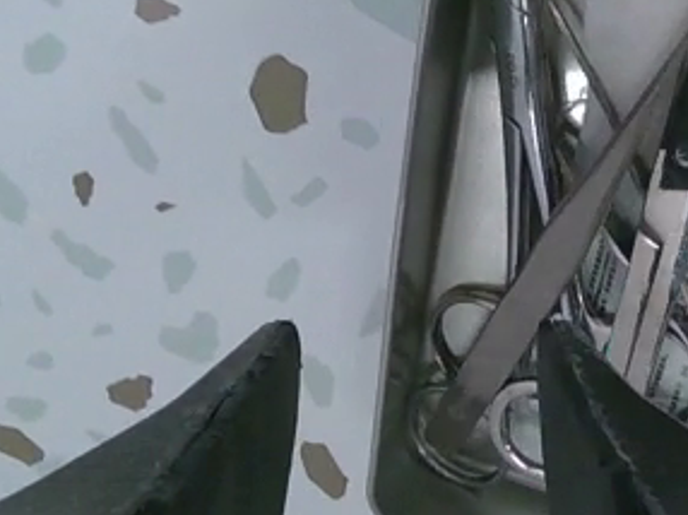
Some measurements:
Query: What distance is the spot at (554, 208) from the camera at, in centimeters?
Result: It's roughly 18.2 cm from the lens.
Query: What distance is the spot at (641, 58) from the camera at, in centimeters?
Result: About 15.3 cm.
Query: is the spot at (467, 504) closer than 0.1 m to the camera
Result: No.
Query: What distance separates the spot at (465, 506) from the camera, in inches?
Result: The spot at (465, 506) sits about 9.1 in away.
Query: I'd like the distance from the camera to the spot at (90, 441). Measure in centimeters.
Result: I'd estimate 30.4 cm.
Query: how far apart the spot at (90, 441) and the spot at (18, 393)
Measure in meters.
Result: They're about 0.026 m apart.
